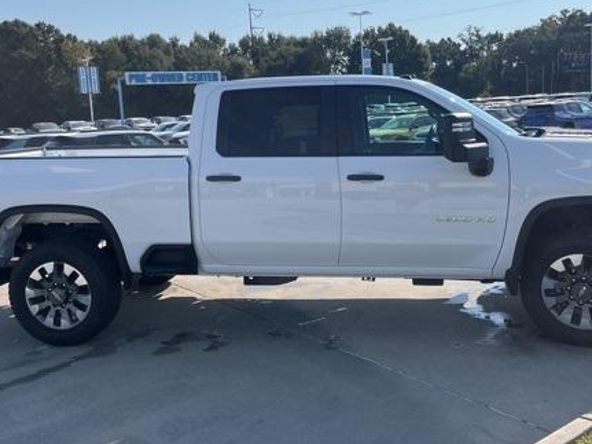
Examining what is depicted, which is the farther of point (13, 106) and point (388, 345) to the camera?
point (13, 106)

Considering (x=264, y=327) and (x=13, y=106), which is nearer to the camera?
(x=264, y=327)

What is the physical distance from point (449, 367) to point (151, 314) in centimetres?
287

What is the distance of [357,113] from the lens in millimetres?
5033

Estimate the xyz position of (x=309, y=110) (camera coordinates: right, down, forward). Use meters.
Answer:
(0.11, -0.84, 5.11)

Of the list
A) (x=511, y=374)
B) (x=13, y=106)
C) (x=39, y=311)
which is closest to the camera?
(x=511, y=374)

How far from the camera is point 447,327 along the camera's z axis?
5.55 metres

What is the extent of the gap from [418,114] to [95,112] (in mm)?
77903

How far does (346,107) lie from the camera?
5053mm

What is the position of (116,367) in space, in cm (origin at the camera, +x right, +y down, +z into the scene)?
(-130, 105, 503)

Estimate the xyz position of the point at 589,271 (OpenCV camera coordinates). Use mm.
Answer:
(2100, 353, 4809)

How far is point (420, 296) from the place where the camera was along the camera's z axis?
21.2ft

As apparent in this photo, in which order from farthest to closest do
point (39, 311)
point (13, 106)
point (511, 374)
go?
point (13, 106), point (39, 311), point (511, 374)

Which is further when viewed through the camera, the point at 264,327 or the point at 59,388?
the point at 264,327

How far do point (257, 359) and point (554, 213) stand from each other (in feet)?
7.93

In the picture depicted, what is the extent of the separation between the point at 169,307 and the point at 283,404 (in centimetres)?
252

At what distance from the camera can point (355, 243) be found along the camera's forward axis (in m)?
5.02

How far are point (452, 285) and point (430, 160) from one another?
2.26 meters

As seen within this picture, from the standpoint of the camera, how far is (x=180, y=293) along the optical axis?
694cm

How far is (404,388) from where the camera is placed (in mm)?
4414

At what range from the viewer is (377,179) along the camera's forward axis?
4868 mm

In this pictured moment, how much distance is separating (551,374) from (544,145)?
157 centimetres

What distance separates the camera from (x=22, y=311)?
214 inches
